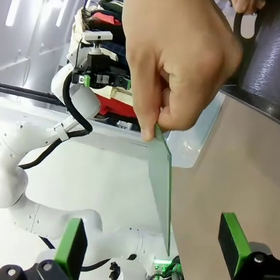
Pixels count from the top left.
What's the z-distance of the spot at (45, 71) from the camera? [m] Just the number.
4.69
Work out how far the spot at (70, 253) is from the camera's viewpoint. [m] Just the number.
0.11
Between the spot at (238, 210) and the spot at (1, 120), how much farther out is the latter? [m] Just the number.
1.24
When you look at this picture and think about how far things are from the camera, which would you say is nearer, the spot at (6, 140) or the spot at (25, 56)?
spot at (6, 140)
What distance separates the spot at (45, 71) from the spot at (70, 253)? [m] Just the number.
5.13
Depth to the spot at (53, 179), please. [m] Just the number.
1.86
